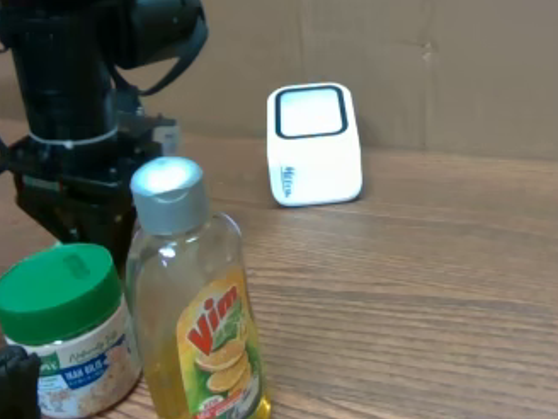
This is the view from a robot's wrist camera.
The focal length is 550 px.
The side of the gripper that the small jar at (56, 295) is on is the left.
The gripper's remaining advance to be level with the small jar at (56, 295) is 17.2 centimetres.
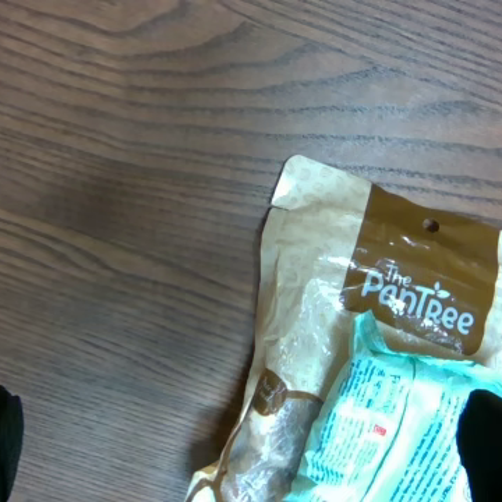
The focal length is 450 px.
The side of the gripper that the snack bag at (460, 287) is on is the right.
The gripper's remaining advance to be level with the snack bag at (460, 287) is 11.0 centimetres.
